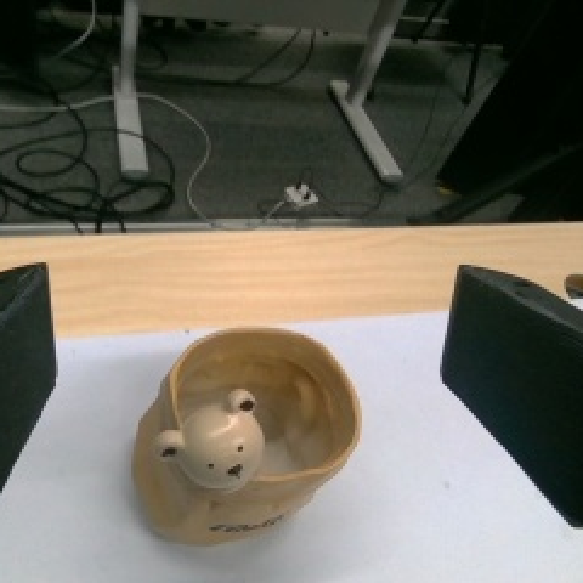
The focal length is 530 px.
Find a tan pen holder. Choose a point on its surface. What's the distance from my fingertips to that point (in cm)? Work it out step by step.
Where the fingertips would meet: pixel (262, 300), depth: about 11.2 cm
Tan pen holder: pixel (248, 421), depth: about 16.9 cm
Ahead = object depth - fingertip depth = 16.9 - 11.2 = 5.7 cm
Right of the fingertips: about 0.1 cm
Down from the fingertips: about 4.0 cm
Straight-line distance = sqrt(ahead^2 + right^2 + down^2) = sqrt(5.7^2 + 0.1^2 + 4.0^2) = 7.0 cm
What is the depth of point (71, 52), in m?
1.694
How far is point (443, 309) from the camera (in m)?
0.388
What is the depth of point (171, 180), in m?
1.388
